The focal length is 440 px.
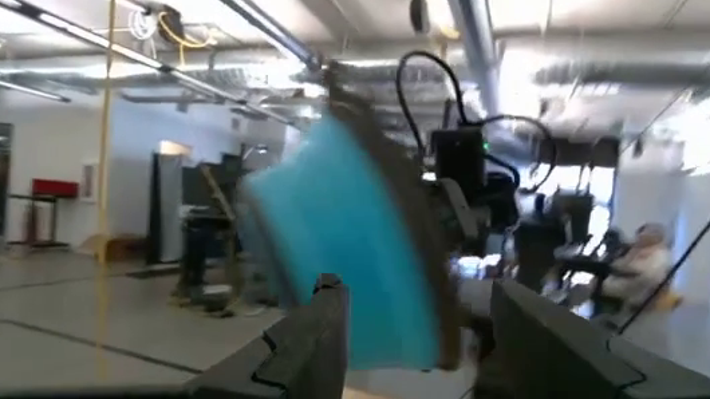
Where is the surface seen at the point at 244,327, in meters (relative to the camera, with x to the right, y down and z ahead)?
(-1.000, 1.167, 3.948)

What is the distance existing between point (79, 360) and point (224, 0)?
9.718 feet

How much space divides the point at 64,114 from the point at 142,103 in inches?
35.99

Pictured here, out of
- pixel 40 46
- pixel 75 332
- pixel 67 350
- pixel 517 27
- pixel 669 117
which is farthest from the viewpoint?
pixel 40 46

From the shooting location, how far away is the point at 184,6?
13.796 feet

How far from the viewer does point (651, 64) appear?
3556mm

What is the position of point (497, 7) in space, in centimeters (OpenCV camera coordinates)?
(118.9, -159.6, 359.8)

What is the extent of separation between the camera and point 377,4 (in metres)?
3.81

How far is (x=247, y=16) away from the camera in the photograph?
396.5cm

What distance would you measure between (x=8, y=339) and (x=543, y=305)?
4132mm

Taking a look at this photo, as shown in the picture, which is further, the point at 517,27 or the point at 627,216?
the point at 627,216

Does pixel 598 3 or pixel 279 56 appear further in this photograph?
pixel 279 56

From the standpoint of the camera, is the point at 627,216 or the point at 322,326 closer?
the point at 322,326

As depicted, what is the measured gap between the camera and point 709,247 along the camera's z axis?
4248 mm

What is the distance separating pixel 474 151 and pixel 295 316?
379 mm

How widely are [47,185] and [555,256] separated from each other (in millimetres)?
6226

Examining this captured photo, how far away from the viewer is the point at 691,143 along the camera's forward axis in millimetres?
4223

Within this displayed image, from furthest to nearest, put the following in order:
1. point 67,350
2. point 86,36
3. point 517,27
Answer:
point 86,36 → point 517,27 → point 67,350

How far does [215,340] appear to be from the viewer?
356.2 centimetres

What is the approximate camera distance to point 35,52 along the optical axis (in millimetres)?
5331

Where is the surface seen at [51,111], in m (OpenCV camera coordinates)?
(-3.646, -1.050, 5.433)

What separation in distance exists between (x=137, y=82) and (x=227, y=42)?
131.0 centimetres

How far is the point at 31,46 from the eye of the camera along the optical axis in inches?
209.31
